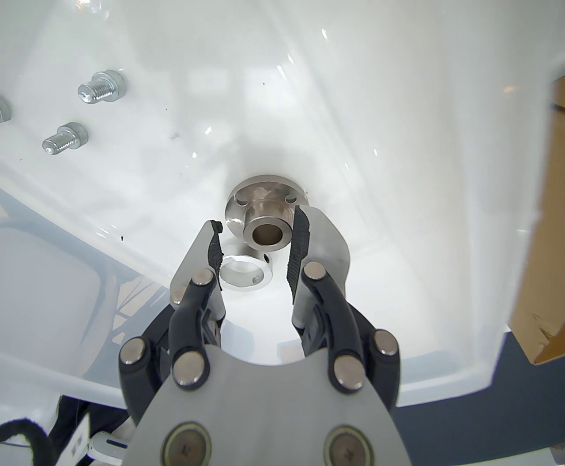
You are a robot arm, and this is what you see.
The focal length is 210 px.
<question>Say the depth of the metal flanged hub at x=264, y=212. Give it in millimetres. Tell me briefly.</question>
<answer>Roughly 119 millimetres.</answer>
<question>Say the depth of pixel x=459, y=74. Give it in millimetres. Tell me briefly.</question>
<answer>Roughly 89 millimetres.</answer>
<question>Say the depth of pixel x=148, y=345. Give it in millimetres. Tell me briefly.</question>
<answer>Roughly 68 millimetres.</answer>
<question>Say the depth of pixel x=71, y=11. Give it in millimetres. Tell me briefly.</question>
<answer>Roughly 76 millimetres.</answer>
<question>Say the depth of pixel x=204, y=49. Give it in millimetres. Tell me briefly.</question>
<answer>Roughly 87 millimetres.</answer>
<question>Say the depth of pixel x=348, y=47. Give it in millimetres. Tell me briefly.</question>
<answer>Roughly 86 millimetres.</answer>
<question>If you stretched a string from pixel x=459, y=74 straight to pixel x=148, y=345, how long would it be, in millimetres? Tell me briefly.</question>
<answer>Around 171 millimetres.</answer>
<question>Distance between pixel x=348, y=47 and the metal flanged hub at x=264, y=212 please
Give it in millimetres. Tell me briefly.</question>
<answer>I'd say 85 millimetres.</answer>
